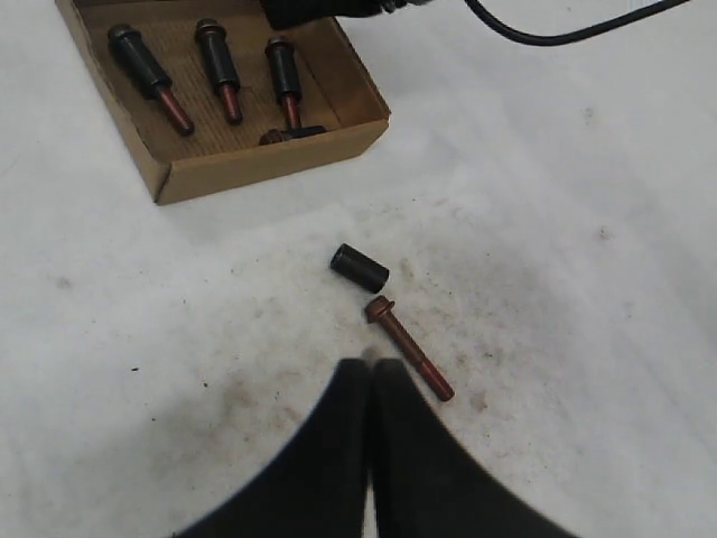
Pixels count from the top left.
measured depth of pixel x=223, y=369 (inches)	11.2
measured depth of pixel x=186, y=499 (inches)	9.9
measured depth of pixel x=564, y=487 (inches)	13.6
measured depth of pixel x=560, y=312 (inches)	16.3
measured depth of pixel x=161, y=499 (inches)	9.7
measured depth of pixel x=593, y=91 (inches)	22.7
